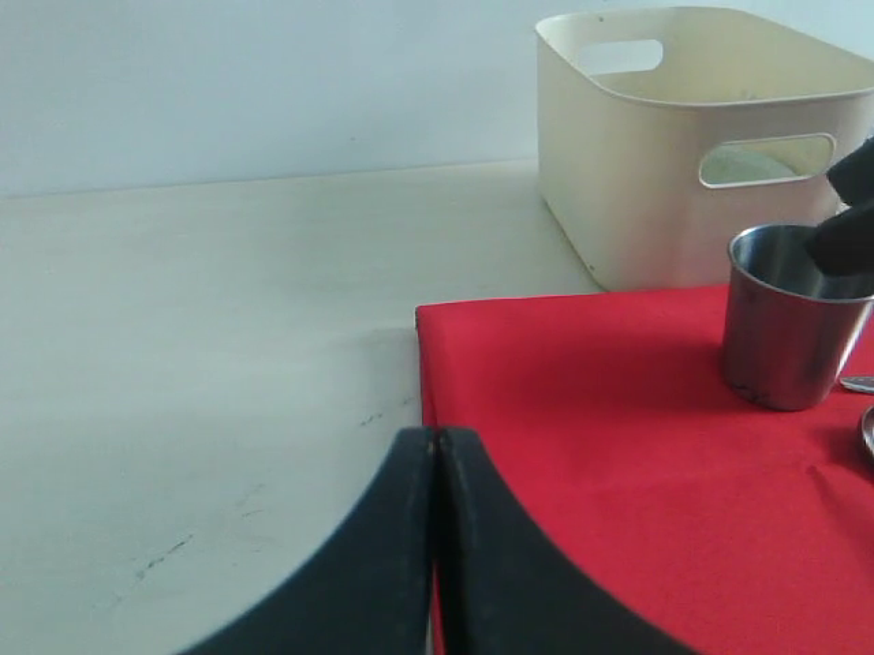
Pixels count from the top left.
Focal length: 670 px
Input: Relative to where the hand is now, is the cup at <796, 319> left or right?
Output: right
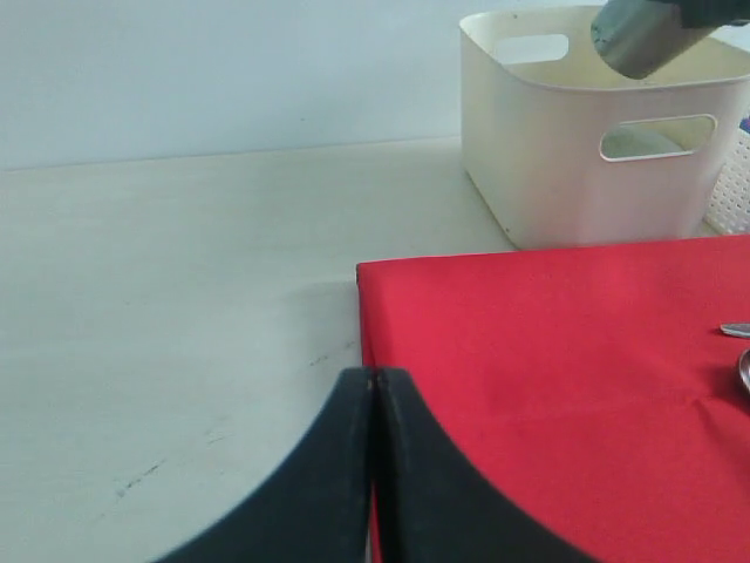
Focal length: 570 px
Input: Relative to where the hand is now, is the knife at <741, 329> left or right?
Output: right
